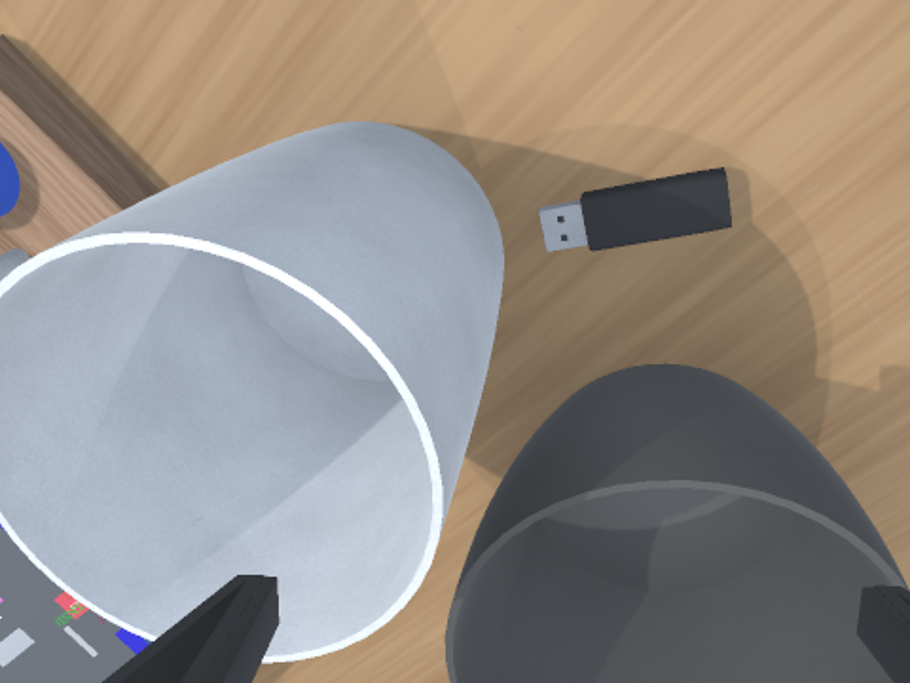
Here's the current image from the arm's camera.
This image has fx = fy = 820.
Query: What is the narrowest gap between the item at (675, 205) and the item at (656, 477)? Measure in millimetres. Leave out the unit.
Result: 37
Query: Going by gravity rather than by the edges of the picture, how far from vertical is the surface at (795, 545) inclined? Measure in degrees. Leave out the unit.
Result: 17
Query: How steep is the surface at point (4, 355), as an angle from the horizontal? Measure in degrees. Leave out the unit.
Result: 90
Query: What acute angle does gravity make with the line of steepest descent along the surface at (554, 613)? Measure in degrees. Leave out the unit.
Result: 13
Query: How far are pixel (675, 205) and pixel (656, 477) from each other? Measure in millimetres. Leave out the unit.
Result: 80
